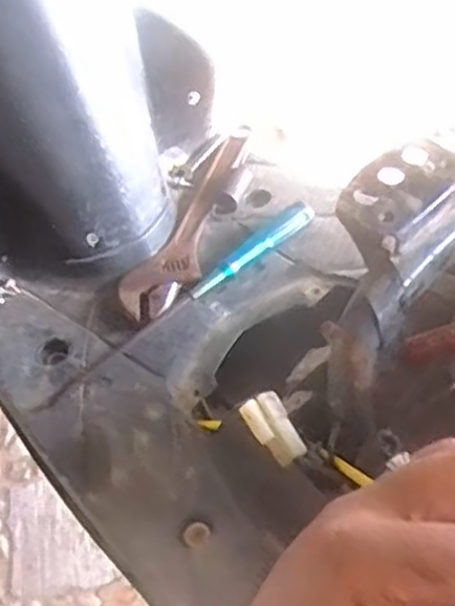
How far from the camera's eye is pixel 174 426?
624 mm

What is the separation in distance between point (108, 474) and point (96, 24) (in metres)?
0.378

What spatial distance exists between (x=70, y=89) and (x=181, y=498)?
33.5cm

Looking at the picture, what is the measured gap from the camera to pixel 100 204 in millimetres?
702

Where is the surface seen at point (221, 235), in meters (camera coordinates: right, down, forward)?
(-0.006, -0.067, 0.780)

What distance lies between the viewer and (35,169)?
698mm

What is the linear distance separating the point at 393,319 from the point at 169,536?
24.7cm

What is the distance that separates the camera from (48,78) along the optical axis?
62.7 centimetres

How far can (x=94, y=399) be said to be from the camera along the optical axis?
2.175ft

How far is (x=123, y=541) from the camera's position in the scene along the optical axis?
0.554 meters

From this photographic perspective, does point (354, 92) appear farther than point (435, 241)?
Yes

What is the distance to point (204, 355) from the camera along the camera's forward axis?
2.232ft

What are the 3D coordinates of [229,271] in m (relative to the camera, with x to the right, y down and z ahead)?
(0.001, -0.029, 0.710)

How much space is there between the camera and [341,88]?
103.5 centimetres

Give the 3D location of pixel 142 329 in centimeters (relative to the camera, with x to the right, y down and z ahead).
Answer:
(-7.7, 2.4, 70.2)

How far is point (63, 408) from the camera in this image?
0.667 meters

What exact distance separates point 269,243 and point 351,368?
36.3 centimetres

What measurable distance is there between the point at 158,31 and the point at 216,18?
17.0 cm

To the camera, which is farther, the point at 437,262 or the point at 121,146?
the point at 121,146

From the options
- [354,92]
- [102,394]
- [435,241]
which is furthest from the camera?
[354,92]

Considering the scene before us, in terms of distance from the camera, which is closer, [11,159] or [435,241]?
[435,241]

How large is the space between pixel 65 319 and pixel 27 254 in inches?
3.02

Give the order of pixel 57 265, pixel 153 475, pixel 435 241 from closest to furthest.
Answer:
pixel 435 241 → pixel 153 475 → pixel 57 265
